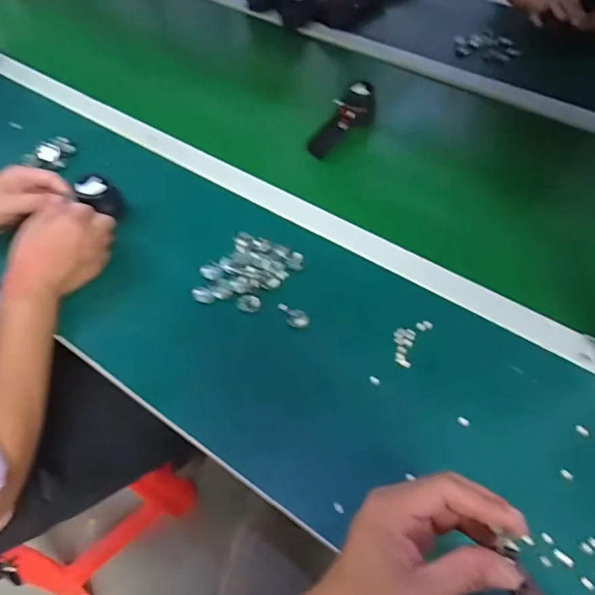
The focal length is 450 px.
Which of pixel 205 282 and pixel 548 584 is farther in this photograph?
pixel 205 282

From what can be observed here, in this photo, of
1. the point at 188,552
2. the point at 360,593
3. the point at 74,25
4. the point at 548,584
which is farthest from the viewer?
the point at 74,25

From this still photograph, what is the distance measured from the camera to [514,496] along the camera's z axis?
0.409 metres

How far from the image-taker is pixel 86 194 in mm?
581

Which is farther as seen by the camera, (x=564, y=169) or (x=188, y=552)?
(x=188, y=552)

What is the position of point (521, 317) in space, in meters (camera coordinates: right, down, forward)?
(0.256, 0.023, 0.514)

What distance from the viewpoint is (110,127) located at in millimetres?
736

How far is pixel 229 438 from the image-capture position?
20.32 inches

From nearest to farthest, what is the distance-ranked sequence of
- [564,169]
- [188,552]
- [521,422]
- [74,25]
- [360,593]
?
[360,593], [521,422], [564,169], [188,552], [74,25]

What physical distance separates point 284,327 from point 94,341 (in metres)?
0.217

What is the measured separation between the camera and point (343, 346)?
502 millimetres

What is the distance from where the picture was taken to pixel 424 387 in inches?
18.41

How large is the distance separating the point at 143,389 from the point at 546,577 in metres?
0.427

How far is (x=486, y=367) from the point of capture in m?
0.475

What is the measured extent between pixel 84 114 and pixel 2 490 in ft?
2.001

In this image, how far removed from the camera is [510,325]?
1.707 ft

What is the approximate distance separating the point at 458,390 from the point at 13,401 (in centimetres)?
43.7

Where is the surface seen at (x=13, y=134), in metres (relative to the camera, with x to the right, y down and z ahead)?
(-0.455, -0.260, 0.727)

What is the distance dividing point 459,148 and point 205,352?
2.359 feet

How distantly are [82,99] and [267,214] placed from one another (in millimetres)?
431

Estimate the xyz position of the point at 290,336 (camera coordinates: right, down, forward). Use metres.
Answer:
(-0.008, 0.046, 0.517)

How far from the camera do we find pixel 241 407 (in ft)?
1.709

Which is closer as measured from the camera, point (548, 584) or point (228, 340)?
point (548, 584)
